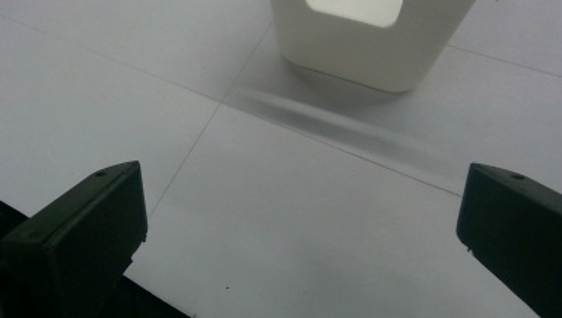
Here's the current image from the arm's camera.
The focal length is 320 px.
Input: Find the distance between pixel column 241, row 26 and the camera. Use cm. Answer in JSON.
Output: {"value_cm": 21.6}
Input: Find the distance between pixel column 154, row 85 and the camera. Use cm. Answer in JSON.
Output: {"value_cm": 20.2}
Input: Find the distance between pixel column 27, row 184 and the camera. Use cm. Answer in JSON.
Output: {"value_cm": 18.2}
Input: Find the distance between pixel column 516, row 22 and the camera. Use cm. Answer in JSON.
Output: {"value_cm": 20.3}
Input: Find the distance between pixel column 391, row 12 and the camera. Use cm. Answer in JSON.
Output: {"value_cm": 20.9}
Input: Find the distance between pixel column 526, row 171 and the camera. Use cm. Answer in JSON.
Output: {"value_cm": 16.7}
